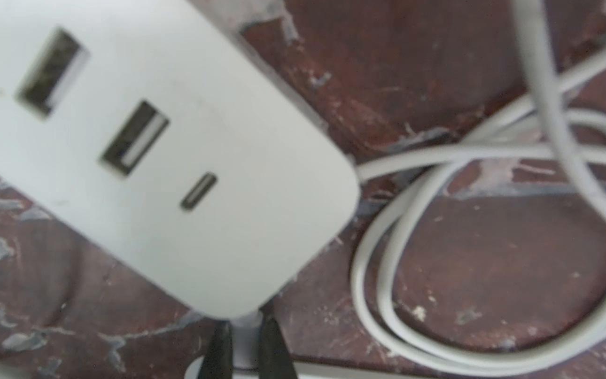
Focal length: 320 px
| sensor-to-white plug near <246, 347> distance | 10.0 centimetres |
| the point at <320, 276> z distance from camera | 9.7 centimetres |
| camera proximity the point at <366, 0> vs the point at <328, 335> | the point at <366, 0> |
| the point at <570, 210> depth estimate | 10.4 centimetres |
| farther from viewpoint the point at <467, 246> vs the point at <215, 130> | the point at <467, 246> |
| 3D distance between the white plug near <246, 347> and the point at <320, 276> | 3.1 centimetres |
| the point at <304, 299> camera range | 9.9 centimetres |
| distance the point at <467, 246> to the point at <304, 299> | 4.8 centimetres |
